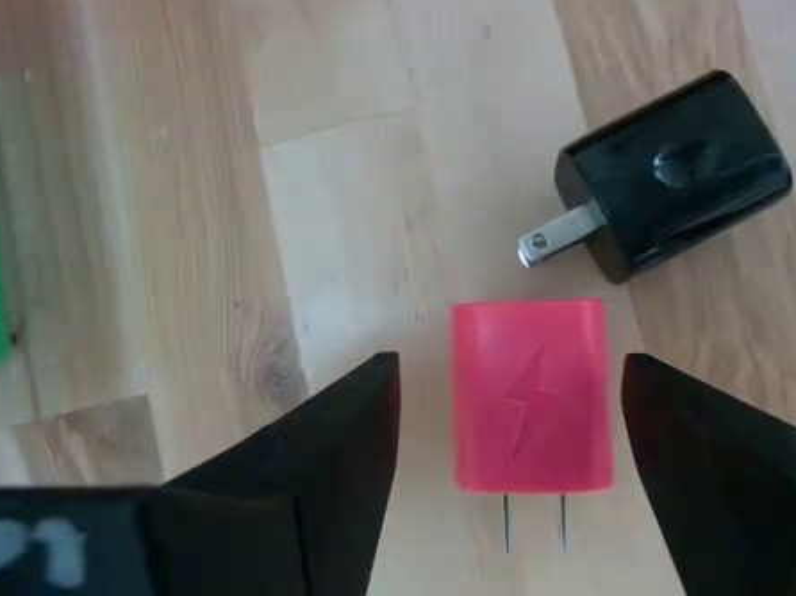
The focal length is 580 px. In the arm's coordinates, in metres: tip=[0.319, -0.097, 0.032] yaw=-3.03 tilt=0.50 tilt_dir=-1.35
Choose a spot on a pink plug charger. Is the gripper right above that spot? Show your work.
Pink plug charger: pixel (534, 397)
Going straight down, the gripper lands at: (516, 382)
Offset right in the picture: about 0.004 m
Offset up in the picture: about -0.003 m
Picture right, in the arm's axes = (cos(yaw), sin(yaw)) = (cos(-3.03), sin(-3.03)) = (-0.994, -0.111)
Picture up, in the arm's axes = (-sin(yaw), cos(yaw)) = (0.111, -0.994)
Move = offset right * picture right + offset up * picture up = 0.004 * (-0.994, -0.111) + (-0.003) * (0.111, -0.994) = (-0.004, 0.003) m
Target = tip + move = (0.319, -0.097) + (-0.004, 0.003) = (0.315, -0.094) m
Length of the move = sqrt((-0.004)^2 + 0.003^2) = 0.005 m
Lined up (within 0.02 m)? 0.005 < 0.02, so yes
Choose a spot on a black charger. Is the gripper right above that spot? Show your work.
Black charger: pixel (671, 172)
Going straight down, the gripper lands at: (516, 382)
Offset right in the picture: about 0.033 m
Offset up in the picture: about 0.042 m
Picture right, in the arm's axes = (cos(yaw), sin(yaw)) = (cos(-3.03), sin(-3.03)) = (-0.994, -0.111)
Picture up, in the arm's axes = (-sin(yaw), cos(yaw)) = (0.111, -0.994)
Move = offset right * picture right + offset up * picture up = 0.033 * (-0.994, -0.111) + 0.042 * (0.111, -0.994) = (-0.028, -0.045) m
Target = tip + move = (0.319, -0.097) + (-0.028, -0.045) = (0.291, -0.142) m
Length of the move = sqrt((-0.028)^2 + (-0.045)^2) = 0.053 m
Lined up (within 0.02 m)? 0.053 >= 0.02, so no
